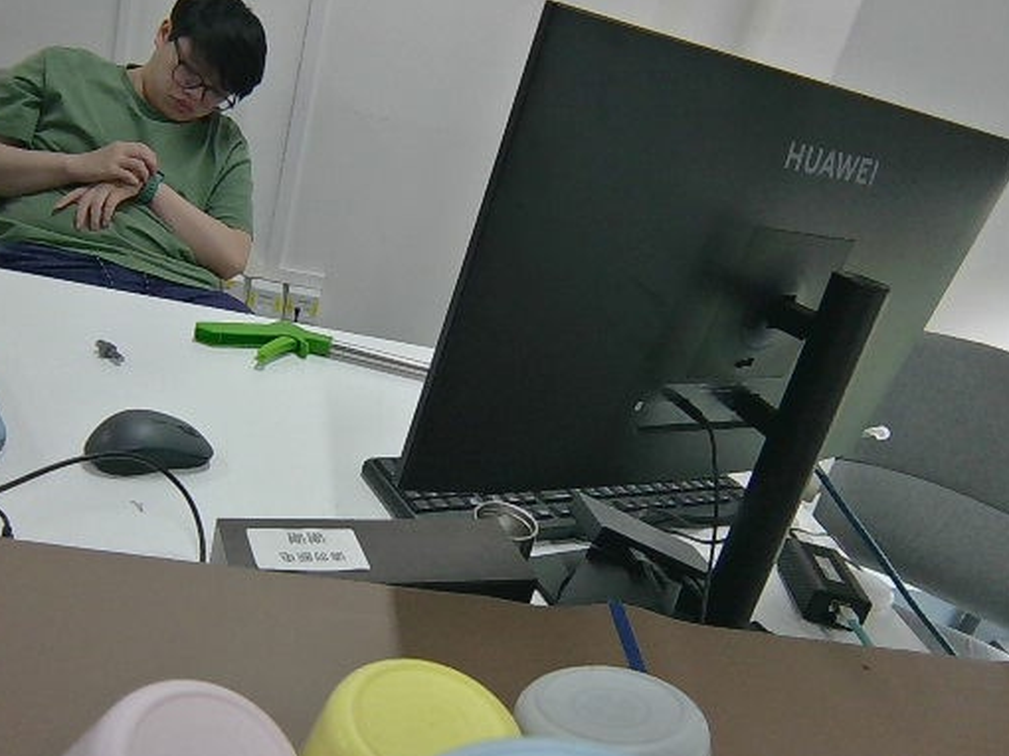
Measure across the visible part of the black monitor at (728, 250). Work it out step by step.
Actual size ≈ 31.4 cm
Opposite edges: (655, 480), (785, 73)
Apparent size = sqrt((785 - 655)^2 + (480 - 73)^2) = 427 px
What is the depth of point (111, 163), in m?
1.63
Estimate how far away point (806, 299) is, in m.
0.70
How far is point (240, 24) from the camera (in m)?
1.73
